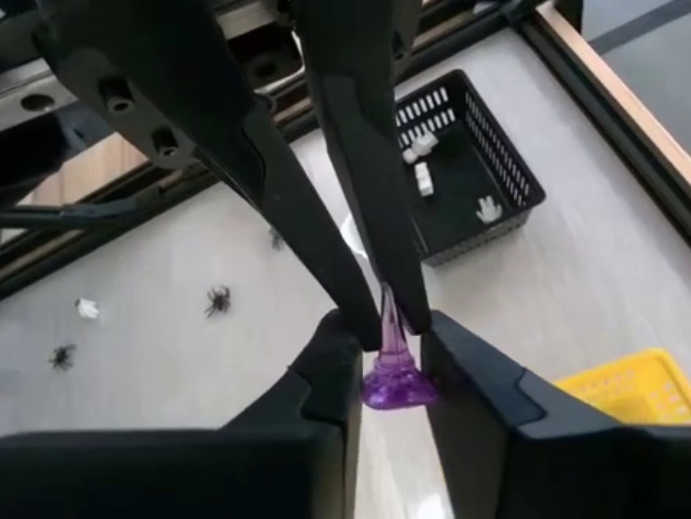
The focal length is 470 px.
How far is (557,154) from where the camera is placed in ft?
1.298

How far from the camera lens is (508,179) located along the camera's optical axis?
377mm

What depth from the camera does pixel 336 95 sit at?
0.286 feet

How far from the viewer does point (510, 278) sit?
369 millimetres

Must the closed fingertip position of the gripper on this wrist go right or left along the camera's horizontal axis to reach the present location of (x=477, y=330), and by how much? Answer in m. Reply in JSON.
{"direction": "right", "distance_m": 0.089}

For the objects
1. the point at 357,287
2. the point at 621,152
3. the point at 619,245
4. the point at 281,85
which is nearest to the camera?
the point at 357,287

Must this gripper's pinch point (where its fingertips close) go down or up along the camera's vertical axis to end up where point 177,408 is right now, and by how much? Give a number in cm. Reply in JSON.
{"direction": "down", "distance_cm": 12.1}

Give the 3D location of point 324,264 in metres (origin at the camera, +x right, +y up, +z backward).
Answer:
(-0.004, -0.001, -0.090)

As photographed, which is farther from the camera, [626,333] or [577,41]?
[577,41]

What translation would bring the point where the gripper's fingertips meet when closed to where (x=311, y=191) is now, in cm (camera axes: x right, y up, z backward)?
(-2.0, 3.1, 2.0)

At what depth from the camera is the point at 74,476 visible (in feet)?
0.113

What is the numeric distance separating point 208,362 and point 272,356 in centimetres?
7.0

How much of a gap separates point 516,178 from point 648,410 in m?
0.185

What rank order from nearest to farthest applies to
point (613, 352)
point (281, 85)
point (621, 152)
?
point (613, 352) < point (621, 152) < point (281, 85)

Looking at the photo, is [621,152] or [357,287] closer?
[357,287]

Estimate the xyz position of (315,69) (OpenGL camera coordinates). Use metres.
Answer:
(-0.005, 0.035, -0.087)

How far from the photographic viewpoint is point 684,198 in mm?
330

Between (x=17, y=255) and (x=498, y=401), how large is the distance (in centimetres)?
70.1

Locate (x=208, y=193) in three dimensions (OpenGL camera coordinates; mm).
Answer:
(-158, 76, -546)

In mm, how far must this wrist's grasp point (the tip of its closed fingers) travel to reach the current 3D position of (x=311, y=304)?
325

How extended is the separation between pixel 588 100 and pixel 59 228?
561mm

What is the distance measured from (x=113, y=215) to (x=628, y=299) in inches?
20.77

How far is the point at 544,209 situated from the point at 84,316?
0.492 metres

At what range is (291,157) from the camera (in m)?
0.088

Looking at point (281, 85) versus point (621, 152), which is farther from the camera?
point (281, 85)

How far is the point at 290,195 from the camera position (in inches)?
3.48

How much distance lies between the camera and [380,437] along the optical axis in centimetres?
35.7
